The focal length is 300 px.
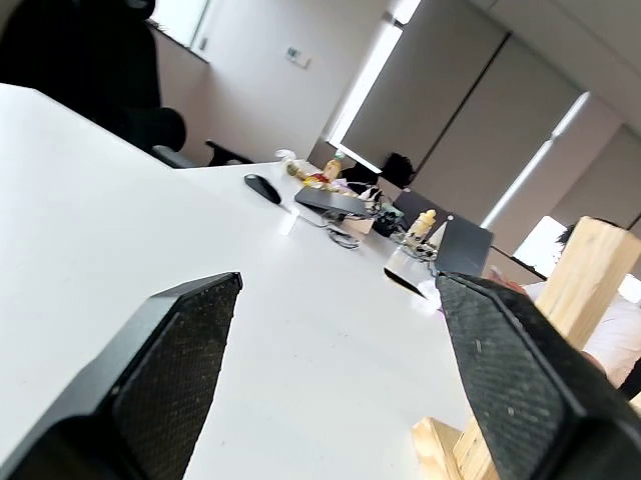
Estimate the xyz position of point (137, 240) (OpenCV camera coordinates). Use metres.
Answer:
(-0.194, -0.019, 0.305)

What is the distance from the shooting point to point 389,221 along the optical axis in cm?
138.8

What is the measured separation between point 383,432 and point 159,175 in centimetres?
47.4

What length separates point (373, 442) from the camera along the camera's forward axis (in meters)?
0.25

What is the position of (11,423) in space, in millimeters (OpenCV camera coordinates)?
(-145, 74, 134)

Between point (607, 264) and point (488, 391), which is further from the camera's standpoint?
point (607, 264)

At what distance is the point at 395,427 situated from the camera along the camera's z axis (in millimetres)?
278

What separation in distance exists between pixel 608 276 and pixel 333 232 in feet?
2.08

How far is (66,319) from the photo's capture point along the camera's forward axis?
0.19 meters

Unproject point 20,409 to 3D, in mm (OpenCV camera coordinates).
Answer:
(-147, 71, 141)

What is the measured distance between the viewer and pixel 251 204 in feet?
2.03

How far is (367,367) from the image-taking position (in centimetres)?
33.6

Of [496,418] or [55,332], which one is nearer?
[496,418]

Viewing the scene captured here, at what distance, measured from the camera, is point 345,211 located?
0.89m

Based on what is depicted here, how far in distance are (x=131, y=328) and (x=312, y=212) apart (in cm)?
83.2

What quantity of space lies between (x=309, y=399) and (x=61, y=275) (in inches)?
8.15

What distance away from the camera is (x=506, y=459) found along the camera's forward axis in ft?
0.20

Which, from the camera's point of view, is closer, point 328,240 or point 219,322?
point 219,322

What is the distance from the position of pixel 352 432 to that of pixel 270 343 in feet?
0.33

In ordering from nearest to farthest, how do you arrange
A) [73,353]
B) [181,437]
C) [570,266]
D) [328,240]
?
[181,437]
[73,353]
[570,266]
[328,240]

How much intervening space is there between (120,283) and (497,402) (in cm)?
27.1

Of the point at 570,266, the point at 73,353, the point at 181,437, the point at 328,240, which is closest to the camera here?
the point at 181,437

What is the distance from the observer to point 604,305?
206 mm
